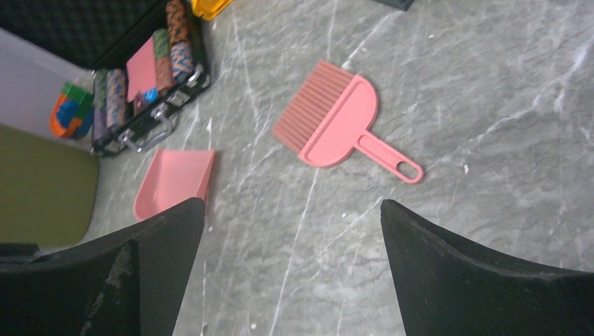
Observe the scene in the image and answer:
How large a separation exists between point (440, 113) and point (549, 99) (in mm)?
88

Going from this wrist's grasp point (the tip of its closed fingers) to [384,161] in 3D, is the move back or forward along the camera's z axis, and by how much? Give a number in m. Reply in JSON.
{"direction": "forward", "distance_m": 0.172}

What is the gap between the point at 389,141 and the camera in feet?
1.07

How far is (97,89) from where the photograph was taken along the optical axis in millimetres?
618

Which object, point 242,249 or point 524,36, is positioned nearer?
point 524,36

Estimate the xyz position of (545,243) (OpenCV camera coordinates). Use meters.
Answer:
(0.195, 0.061, 0.241)

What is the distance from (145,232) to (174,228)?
0.064 feet

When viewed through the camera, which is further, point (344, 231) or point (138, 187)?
point (138, 187)

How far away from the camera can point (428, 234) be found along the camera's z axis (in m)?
0.10

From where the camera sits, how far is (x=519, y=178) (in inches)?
10.24

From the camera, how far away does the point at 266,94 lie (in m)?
0.44

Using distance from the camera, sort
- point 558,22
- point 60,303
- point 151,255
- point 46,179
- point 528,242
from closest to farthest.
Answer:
point 60,303 < point 151,255 < point 528,242 < point 558,22 < point 46,179

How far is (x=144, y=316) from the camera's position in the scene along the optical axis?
0.313ft

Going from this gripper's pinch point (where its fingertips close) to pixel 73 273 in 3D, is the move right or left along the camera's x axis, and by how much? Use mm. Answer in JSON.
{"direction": "left", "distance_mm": 45}

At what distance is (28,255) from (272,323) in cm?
29.2

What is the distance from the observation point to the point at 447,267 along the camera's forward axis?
8.0 cm

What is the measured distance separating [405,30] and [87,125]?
0.70m

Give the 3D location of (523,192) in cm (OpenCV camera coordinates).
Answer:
(18.8, 2.2, 25.6)

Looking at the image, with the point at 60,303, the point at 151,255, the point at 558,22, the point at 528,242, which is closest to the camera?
the point at 60,303

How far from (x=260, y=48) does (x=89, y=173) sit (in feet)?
1.44

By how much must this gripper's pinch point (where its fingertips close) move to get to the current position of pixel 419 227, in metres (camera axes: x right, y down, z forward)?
(0.046, 0.002, -0.045)

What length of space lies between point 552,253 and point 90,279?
301 mm

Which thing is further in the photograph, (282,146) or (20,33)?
(20,33)

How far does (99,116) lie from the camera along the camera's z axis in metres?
0.58

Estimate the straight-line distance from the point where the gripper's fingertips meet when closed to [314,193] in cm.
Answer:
21.1

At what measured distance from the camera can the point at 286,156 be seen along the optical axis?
1.286 ft

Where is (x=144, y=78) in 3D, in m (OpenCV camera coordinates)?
(-0.296, -0.165, 0.567)
